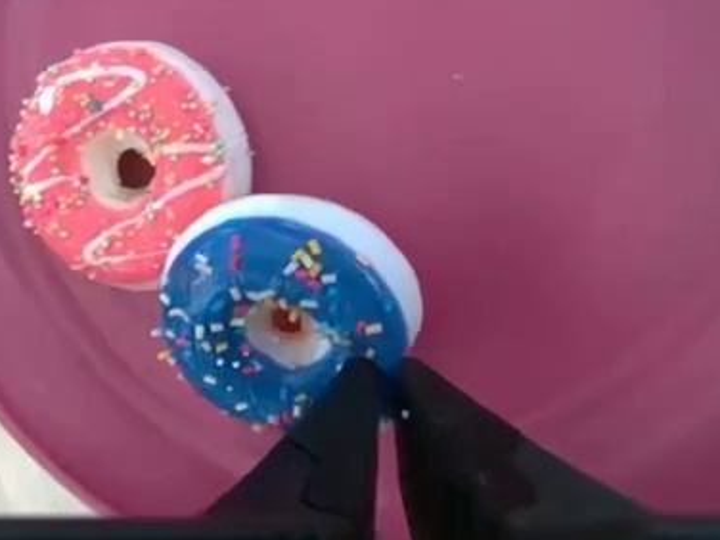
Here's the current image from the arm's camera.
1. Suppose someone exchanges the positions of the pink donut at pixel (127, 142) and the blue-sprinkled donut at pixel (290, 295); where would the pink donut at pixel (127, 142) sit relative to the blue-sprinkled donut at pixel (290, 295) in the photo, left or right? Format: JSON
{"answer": "right"}
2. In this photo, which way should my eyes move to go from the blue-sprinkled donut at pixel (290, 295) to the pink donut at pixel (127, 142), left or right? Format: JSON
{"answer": "left"}
